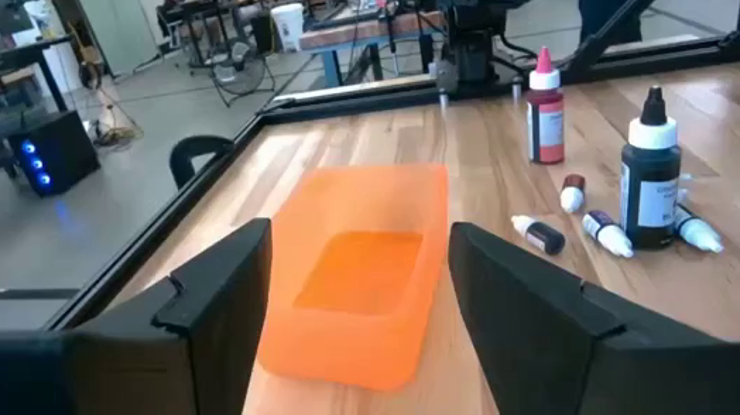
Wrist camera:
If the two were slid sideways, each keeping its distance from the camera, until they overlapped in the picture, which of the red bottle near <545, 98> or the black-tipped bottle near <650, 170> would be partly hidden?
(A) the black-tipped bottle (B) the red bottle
B
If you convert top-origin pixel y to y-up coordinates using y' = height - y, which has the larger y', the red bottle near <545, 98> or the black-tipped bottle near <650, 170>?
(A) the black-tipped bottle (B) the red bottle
B
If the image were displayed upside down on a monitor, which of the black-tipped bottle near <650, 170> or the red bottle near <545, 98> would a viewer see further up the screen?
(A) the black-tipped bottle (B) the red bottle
A
